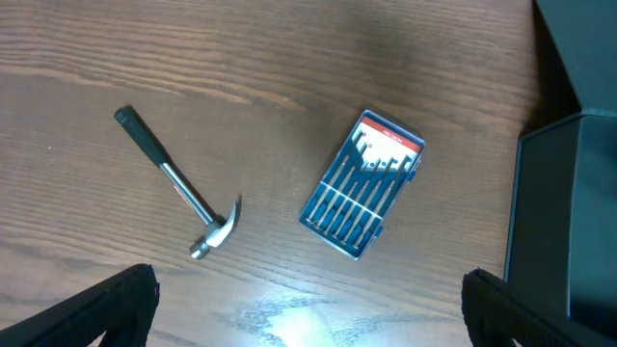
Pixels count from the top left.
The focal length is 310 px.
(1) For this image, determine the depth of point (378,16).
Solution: 33.6 centimetres.
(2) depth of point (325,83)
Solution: 33.1 centimetres.
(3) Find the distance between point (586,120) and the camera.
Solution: 23.5 centimetres.
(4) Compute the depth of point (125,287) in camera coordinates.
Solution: 8.1 centimetres.
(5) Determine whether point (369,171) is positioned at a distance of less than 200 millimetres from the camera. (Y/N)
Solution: N.
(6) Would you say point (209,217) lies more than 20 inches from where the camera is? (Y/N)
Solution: N.
